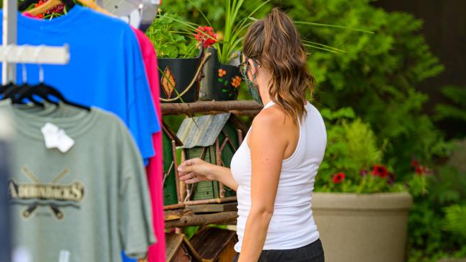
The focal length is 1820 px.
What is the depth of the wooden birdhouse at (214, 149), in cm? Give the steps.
Edges: (213, 114), (213, 202)
Physical size ≈ 37.6 cm
Size in pixels = 202 − 114 = 88 px
Depth = focal length × physical size ÷ size in pixels = 1820 × 37.6 ÷ 88 = 777.6 cm
